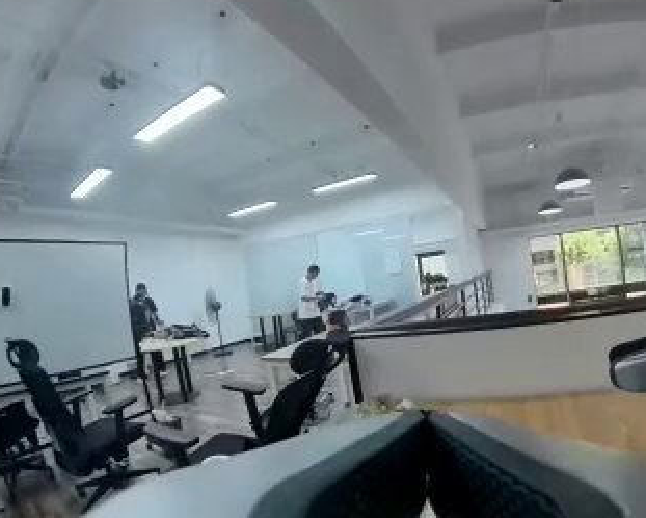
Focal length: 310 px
What depth would a depth sensor at the camera report for the spot at pixel [433, 238]? A rough figure will do. Tell me briefly.

Maybe 551 cm.

Identify the one closer to the camera: the spot at pixel [640, 192] or the spot at pixel [528, 417]. Tell me briefly.

It looks like the spot at pixel [528, 417] is nearer.

Check whether the distance from the camera to the spot at pixel [250, 42] exceeds 100 cm. (yes/no)

yes

Assess if the spot at pixel [358, 40] is at a larger distance from the camera than the spot at pixel [194, 140]. (yes/no)

no

What's the camera depth reading for the spot at pixel [509, 352]? A rough figure will do. Tell me briefly.

Approximately 87 cm.

How far apart, point to point, are the spot at pixel [433, 238] and the spot at pixel [250, 42]? A rough figure will do. Tell me briefly.

I get 421 cm.

